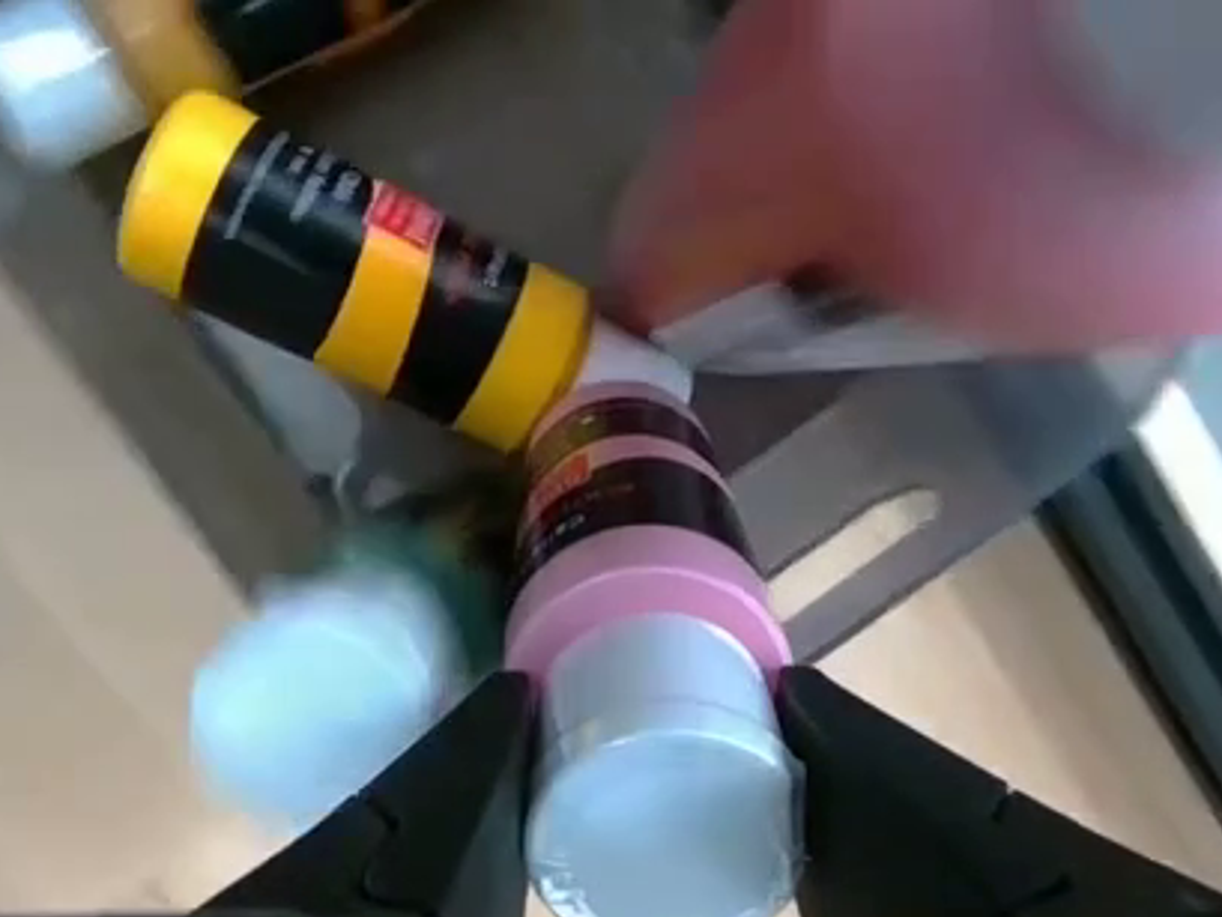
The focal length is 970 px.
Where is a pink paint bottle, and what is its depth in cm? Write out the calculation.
Position in the image: (643, 628)
Edges: (525, 672), (787, 652)
Size in the image = √((787 − 525)² + (672 − 652)²) = 263 px
True size ≈ 2.8 cm
Distance = focal length × true size / size in the image = 970 × 2.8 / 263 = 10.3 cm
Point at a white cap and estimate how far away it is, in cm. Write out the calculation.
Position in the image: (661, 822)
Edges: (539, 784), (796, 784)
Size in the image = 796 − 539 = 257 px
True size ≈ 2.3 cm
Distance = focal length × true size / size in the image = 970 × 2.3 / 257 = 8.7 cm
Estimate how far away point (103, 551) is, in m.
0.20
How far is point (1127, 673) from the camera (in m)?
0.22
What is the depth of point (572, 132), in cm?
19.8
